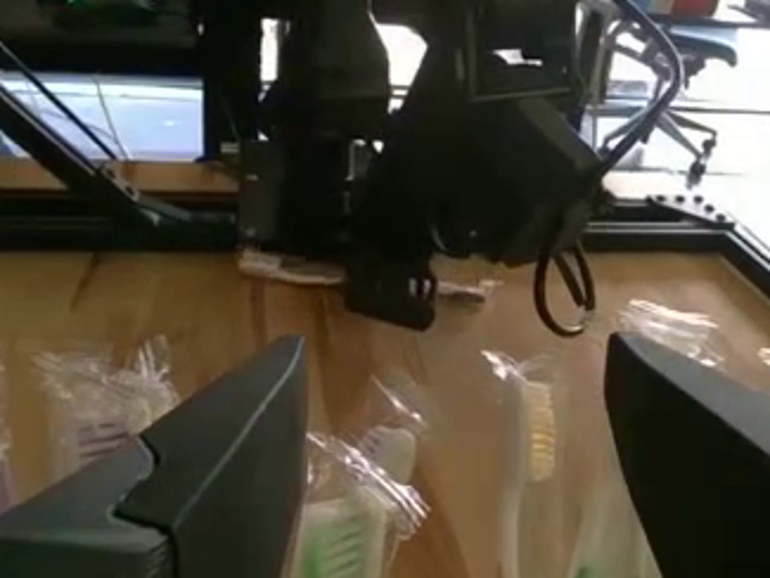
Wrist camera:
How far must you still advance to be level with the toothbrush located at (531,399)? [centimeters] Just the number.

9.9

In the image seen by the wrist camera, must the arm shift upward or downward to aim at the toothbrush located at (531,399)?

down

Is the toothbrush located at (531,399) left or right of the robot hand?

right

